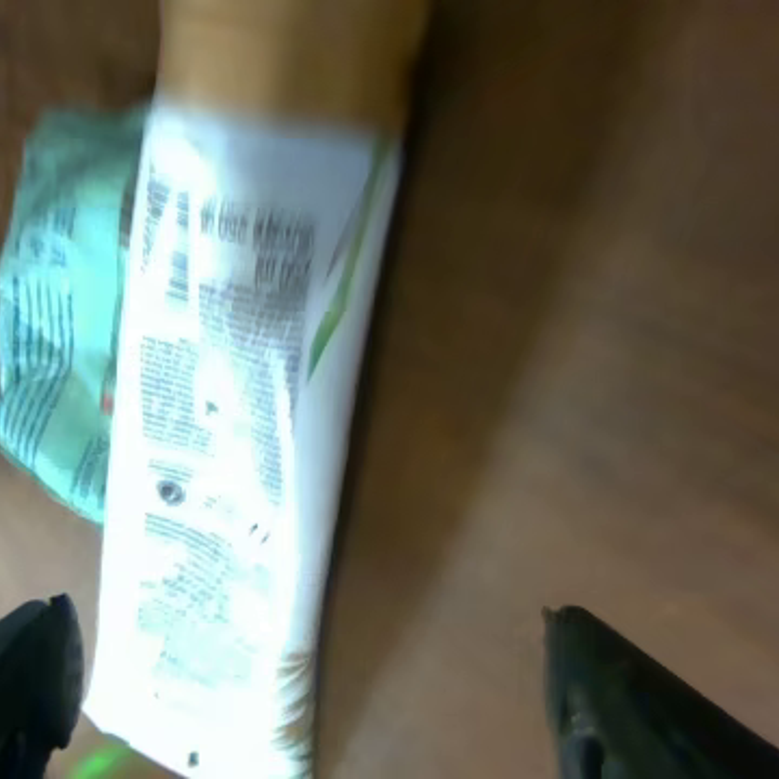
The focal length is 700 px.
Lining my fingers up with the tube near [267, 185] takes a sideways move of 0.2in to the left.
